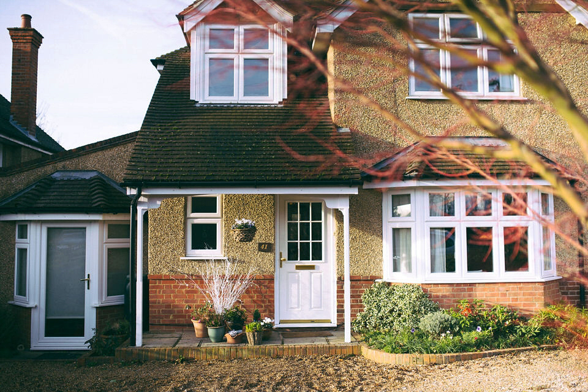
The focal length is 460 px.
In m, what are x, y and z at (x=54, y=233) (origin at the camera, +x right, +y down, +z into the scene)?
(-4.63, 0.72, 8.83)

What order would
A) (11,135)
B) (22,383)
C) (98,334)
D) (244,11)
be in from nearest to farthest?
1. (244,11)
2. (22,383)
3. (98,334)
4. (11,135)

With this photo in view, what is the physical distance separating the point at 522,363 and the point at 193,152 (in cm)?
630

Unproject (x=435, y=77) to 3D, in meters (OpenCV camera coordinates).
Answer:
(0.55, -0.46, 1.77)

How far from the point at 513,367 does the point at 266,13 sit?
239 inches

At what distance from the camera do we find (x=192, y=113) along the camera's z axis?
9328mm

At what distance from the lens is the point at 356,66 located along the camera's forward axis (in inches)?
356

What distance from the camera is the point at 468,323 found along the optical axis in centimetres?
740

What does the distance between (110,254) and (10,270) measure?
2068mm

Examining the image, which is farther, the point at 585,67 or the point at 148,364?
the point at 585,67

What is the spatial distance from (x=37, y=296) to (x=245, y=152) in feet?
15.7

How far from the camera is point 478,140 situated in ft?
29.8

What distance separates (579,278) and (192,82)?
28.0 feet

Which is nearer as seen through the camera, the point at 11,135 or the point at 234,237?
the point at 234,237

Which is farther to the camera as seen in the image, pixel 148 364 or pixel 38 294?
pixel 38 294

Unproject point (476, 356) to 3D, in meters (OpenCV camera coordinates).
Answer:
(2.76, 2.43, 6.89)

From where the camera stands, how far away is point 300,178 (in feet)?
25.2

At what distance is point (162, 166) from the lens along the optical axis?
7.92 m

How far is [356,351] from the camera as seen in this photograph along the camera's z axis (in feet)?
24.3

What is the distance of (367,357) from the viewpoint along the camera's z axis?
7.21 m

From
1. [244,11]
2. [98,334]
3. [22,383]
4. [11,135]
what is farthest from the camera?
[11,135]

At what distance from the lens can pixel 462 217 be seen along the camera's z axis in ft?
27.3

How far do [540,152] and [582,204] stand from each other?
8.59 m
